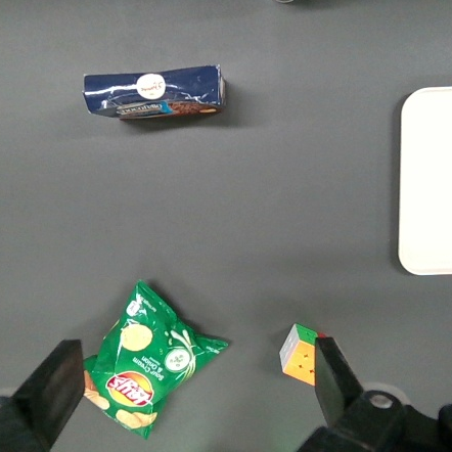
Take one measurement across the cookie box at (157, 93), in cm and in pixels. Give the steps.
Physical size ~ 15.5 cm
Edge pixels: (85, 99), (224, 88)
Apparent size = sqrt((224 - 85)**2 + (99 - 88)**2) = 139 px
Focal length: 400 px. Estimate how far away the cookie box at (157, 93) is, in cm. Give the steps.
Distance from the camera = focal length * physical size / apparent size = 400 * 15.5 / 139 = 44.6 cm
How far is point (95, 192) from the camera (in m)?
0.578
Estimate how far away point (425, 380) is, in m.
0.624
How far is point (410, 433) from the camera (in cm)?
9.8
